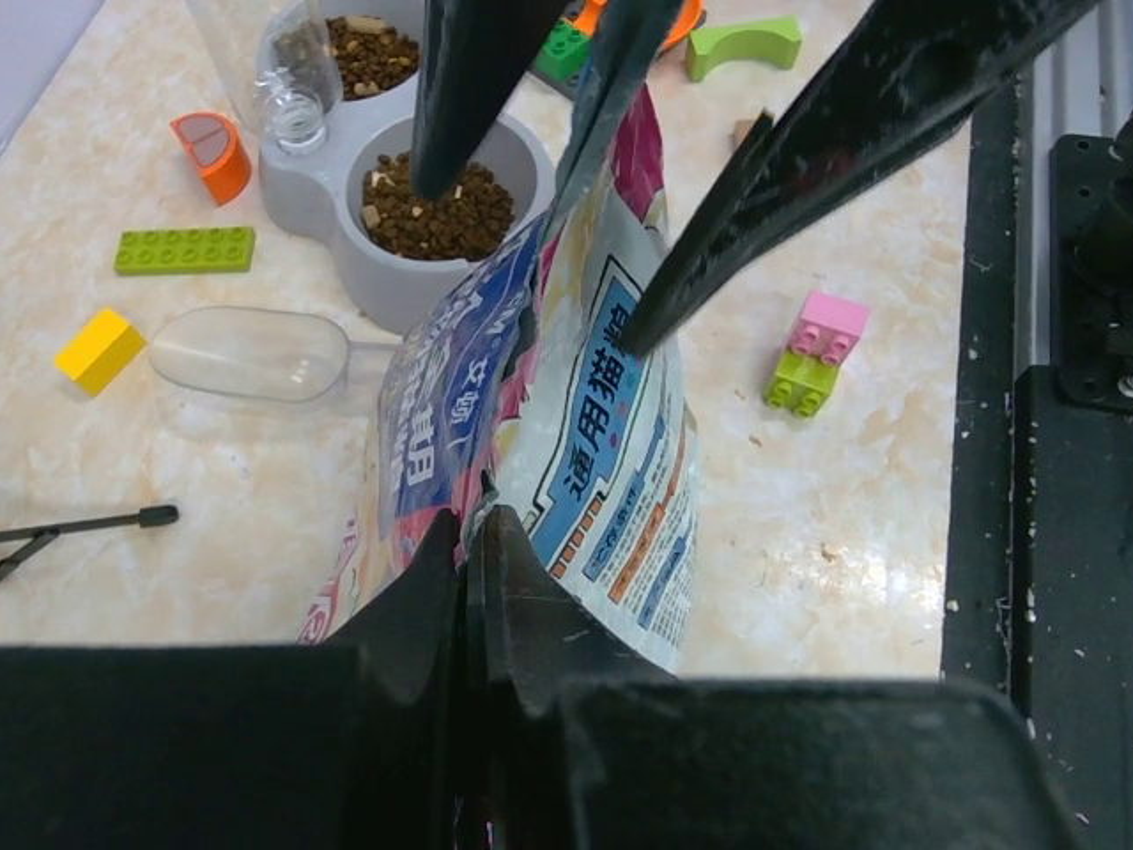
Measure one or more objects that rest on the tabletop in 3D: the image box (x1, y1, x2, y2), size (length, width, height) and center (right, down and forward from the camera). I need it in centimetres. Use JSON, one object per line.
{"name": "clear plastic scoop", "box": [149, 306, 395, 414], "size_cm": [12.6, 6.0, 5.5], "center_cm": [-17.6, -3.3, 44.7]}

